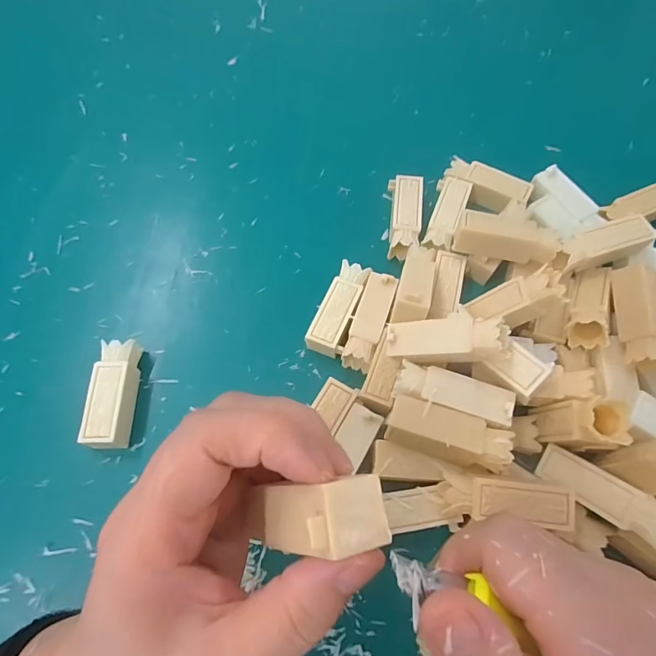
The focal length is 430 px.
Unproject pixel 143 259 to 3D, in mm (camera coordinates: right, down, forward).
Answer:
(-129, -48, 307)

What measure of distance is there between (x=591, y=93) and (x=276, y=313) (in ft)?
1.141

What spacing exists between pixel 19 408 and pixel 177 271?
0.126 m

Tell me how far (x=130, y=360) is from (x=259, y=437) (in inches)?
6.84

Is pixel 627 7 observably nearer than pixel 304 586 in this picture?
No

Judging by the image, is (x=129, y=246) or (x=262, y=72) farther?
(x=262, y=72)

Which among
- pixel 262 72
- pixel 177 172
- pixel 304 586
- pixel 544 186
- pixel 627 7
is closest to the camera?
pixel 304 586

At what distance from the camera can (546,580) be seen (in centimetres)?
12.1

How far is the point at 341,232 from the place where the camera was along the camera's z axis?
318 millimetres

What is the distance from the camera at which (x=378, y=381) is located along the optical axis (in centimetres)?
25.1

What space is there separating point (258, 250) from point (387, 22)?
28.1 cm

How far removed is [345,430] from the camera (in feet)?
0.782

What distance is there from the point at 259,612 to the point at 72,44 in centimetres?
49.4

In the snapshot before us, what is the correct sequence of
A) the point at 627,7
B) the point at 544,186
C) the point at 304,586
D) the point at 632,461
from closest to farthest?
the point at 304,586 < the point at 632,461 < the point at 544,186 < the point at 627,7

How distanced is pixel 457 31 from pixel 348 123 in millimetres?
158

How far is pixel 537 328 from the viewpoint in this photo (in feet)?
0.864

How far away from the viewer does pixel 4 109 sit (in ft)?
1.212

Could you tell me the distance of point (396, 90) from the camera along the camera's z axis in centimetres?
37.7

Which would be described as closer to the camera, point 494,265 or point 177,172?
point 494,265

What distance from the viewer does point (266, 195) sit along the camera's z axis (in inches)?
13.01

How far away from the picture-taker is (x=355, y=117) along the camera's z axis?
14.27 inches

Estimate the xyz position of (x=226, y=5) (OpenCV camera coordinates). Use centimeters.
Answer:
(-9.9, -31.6, 42.7)

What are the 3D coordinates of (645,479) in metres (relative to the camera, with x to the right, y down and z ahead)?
(0.155, 0.074, 0.209)
